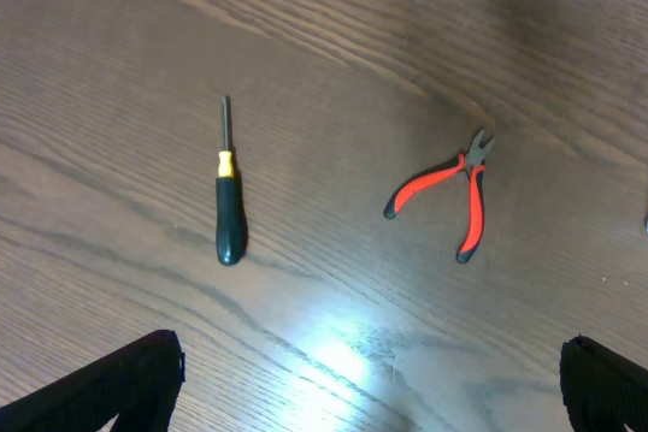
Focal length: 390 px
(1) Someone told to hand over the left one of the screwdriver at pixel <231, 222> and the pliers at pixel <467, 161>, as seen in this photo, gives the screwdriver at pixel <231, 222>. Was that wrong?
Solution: No.
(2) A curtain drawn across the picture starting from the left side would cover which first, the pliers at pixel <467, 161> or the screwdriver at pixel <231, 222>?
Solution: The screwdriver.
